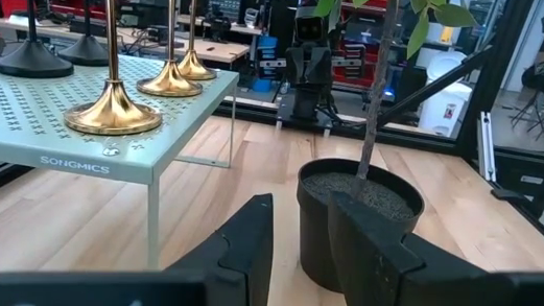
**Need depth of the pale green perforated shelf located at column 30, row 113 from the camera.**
9.4 inches

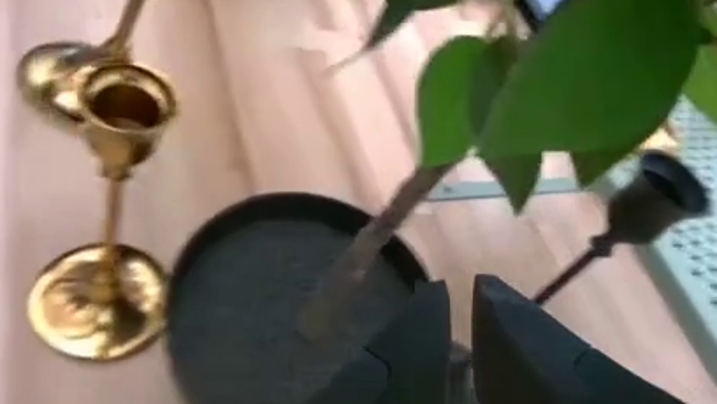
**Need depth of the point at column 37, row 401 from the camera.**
10.9 inches

